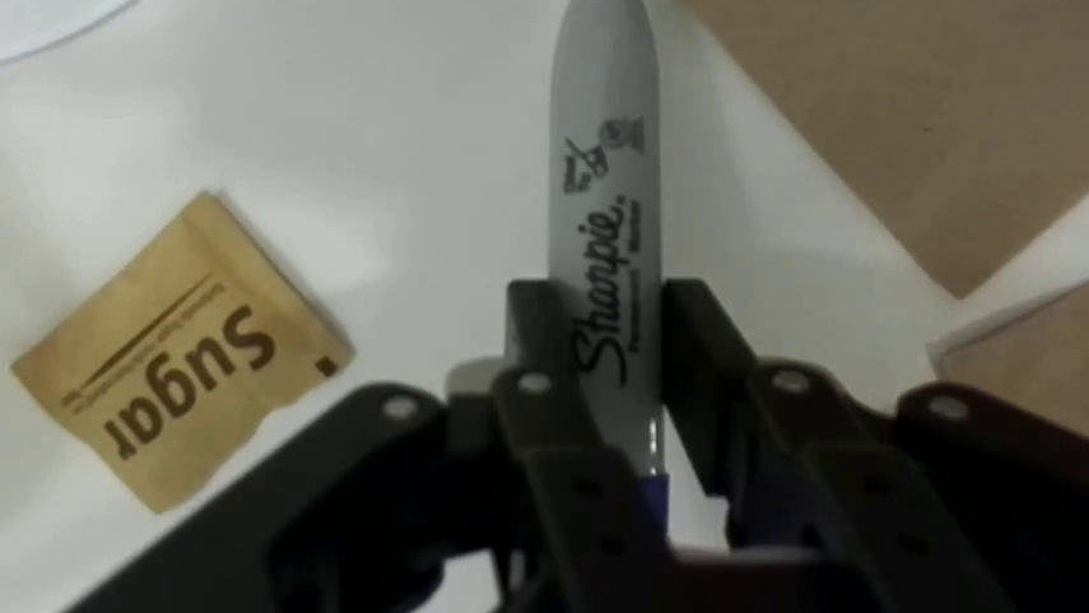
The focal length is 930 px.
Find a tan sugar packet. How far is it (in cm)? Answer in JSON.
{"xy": [199, 343], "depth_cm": 20.0}
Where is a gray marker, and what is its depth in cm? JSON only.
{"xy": [606, 66], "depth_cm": 16.8}
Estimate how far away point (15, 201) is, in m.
0.19
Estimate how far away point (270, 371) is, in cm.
20.2
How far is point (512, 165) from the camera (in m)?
0.19
